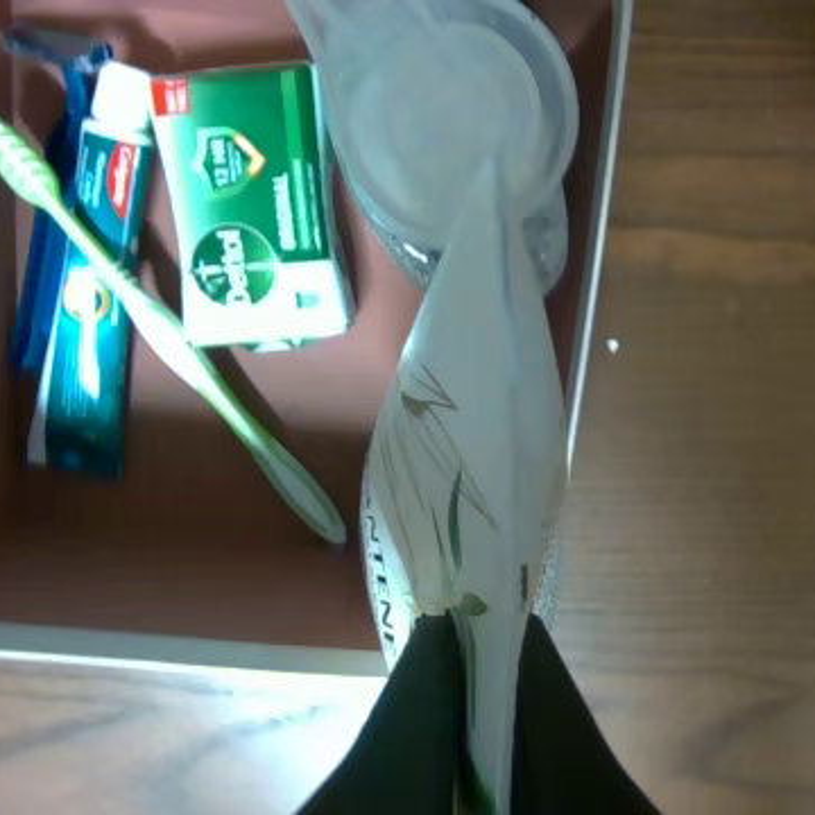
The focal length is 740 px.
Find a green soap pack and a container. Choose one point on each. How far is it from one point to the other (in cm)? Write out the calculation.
Green soap pack: at (238, 116), depth: about 23.1 cm
Container: at (1, 558), depth: about 24.6 cm
Gap across the image: about 16.7 cm
Depth gap = 24.6 - 23.1 = 1.5 cm
Distance = sqrt(gap across the image^2 + depth gap^2) = sqrt(16.7^2 + 1.5^2) = 16.8 cm
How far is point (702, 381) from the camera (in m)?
0.29
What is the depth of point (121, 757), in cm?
31.3
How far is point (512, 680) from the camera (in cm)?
7.7
